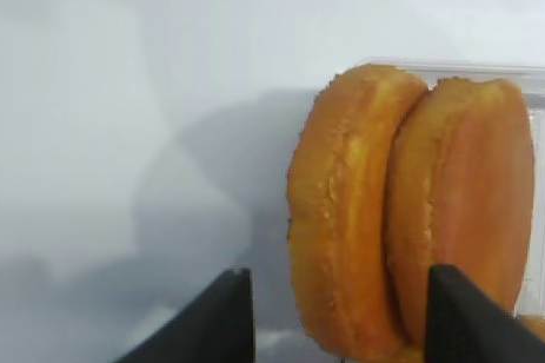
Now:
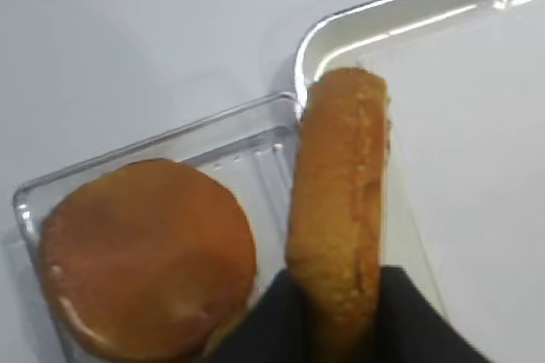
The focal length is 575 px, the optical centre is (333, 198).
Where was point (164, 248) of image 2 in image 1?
[503, 210]
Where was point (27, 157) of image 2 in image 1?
[321, 10]
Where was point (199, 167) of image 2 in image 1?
hidden
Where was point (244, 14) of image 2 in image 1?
out of view
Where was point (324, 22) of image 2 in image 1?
out of view
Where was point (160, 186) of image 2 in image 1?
[519, 129]
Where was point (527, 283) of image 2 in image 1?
out of view
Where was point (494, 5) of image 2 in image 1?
out of view
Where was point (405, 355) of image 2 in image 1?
on the gripper
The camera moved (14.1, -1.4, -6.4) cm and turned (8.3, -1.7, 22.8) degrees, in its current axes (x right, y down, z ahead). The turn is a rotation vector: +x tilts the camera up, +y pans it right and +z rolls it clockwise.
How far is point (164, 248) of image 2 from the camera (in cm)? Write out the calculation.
Same point in image 1: (503, 210)
Lens distortion: small
With the camera's turn undone = (503, 210) rotated by (-8.3, 1.7, -22.8) degrees = (530, 221)
Shift in x = 530 − 164 = 366 px
Pixels from centre = 530 − 333 = 197 px
Depth = (focal length × move right − pixels from centre × move ahead) / shift = (575 × 14.1 − 197 × (-6.4)) / 366 = (8107.5 − (-1260.8)) / 366 = 9368.3 / 366 = 25.6 cm
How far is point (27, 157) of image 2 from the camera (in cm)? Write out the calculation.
Same point in image 1: (321, 10)
Lens distortion: small
With the camera's turn undone = (321, 10) rotated by (-8.3, 1.7, -22.8) degrees = (284, 112)
Shift in x = 284 − 27 = 257 px
Pixels from centre = 284 − 333 = -49 px
Depth = (focal length × move right − pixels from centre × move ahead) / shift = (575 × 14.1 − (-49) × (-6.4)) / 257 = (8107.5 − 313.6) / 257 = 7793.9 / 257 = 30.3 cm
